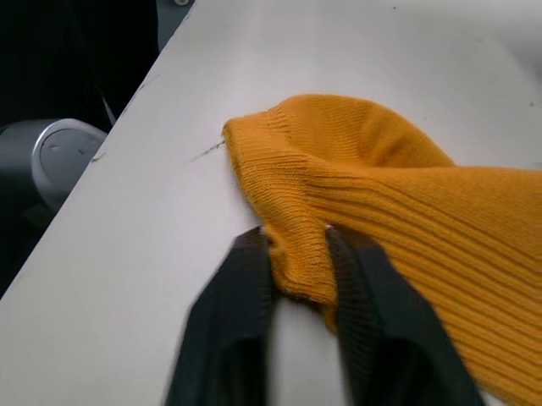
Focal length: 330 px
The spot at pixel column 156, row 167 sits 11.5 cm from the camera.
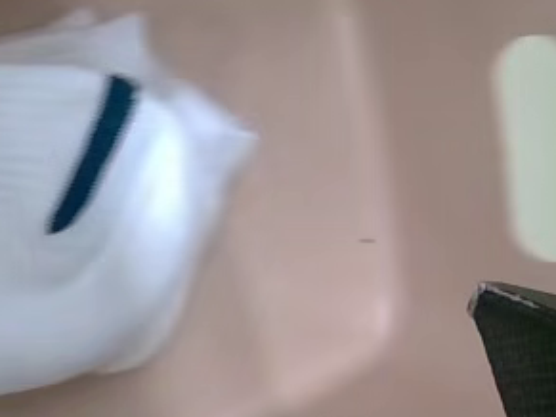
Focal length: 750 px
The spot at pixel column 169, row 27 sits 22.0 cm from the camera.
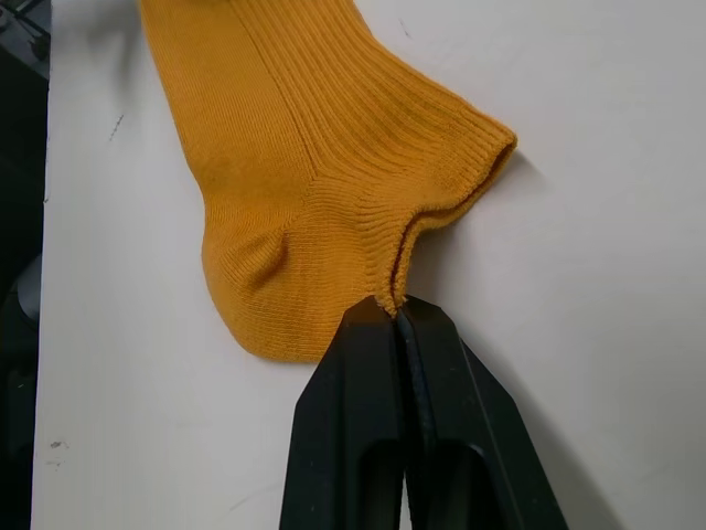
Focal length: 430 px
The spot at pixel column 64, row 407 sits 14.1 cm from the camera.
